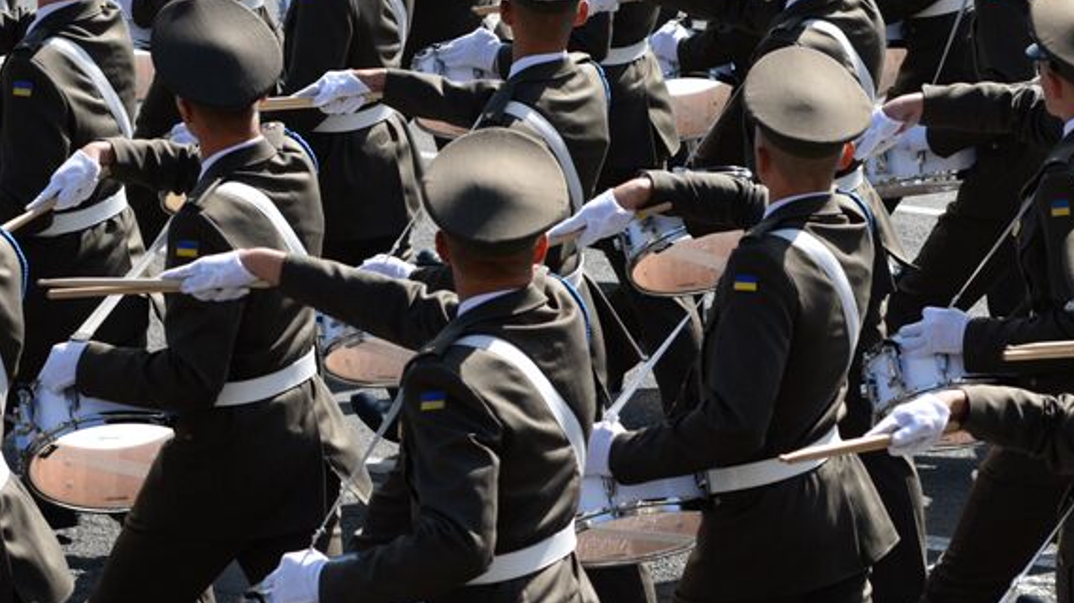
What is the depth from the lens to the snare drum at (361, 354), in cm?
907.0
